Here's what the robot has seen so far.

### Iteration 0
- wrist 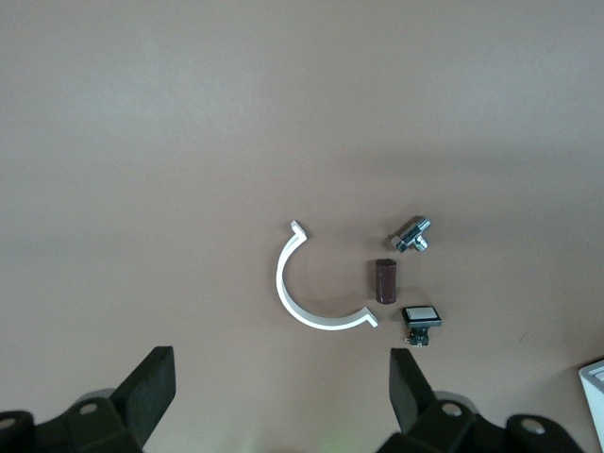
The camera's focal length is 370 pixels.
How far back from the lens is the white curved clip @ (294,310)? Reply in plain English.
About 54.6 centimeters.

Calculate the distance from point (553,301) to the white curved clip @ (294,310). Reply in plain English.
~40.3 centimeters

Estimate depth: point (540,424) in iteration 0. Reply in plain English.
Point (540,424) in iteration 0 sits about 9.4 centimeters away.


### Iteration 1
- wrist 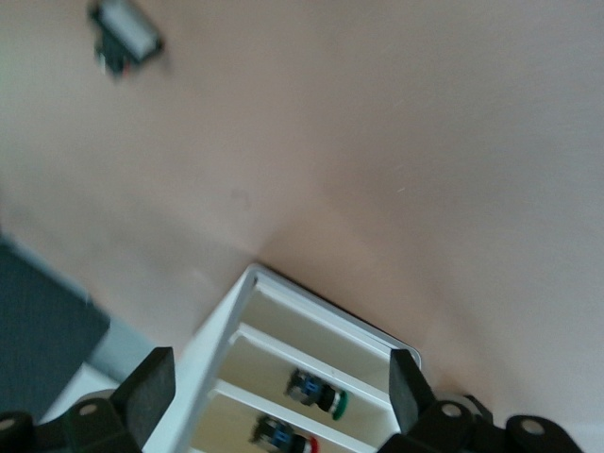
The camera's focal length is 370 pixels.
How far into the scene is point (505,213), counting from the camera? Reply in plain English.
It's 33.3 centimeters away.

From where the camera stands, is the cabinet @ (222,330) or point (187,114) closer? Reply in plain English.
Point (187,114) is closer.

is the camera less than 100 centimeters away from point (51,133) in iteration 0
yes

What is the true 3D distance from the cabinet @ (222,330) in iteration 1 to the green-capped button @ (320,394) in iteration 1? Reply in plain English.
Just about 16.1 centimeters.

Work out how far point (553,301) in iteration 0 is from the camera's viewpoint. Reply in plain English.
It's 56.5 centimeters away.

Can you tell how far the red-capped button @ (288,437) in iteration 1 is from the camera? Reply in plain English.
Somewhere near 42.7 centimeters.

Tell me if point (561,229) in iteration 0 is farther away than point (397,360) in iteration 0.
yes

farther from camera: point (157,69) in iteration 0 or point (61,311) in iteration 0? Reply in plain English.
point (61,311) in iteration 0

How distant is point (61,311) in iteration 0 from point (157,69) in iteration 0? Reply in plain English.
My estimate is 39.1 centimeters.

